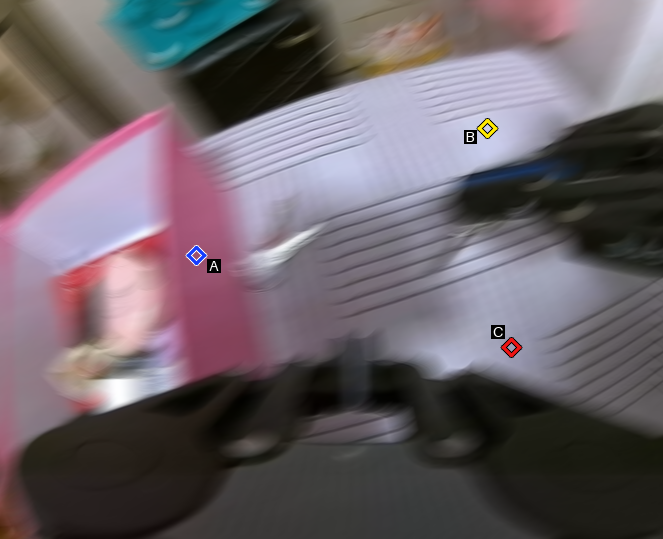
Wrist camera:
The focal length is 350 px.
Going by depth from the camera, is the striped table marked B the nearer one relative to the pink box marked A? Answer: No
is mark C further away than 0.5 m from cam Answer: No
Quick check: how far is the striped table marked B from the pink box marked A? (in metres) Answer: 0.251
